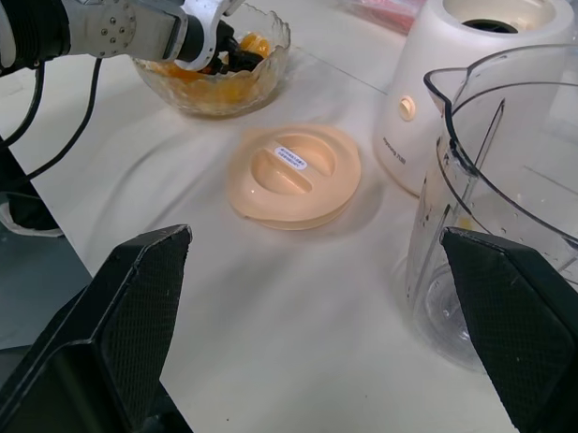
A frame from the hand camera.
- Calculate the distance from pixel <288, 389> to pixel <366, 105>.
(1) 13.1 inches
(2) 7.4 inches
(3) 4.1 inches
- (1)
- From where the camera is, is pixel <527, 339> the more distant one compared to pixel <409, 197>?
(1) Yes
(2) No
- (2)
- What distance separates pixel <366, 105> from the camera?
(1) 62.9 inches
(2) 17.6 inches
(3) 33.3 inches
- (2)
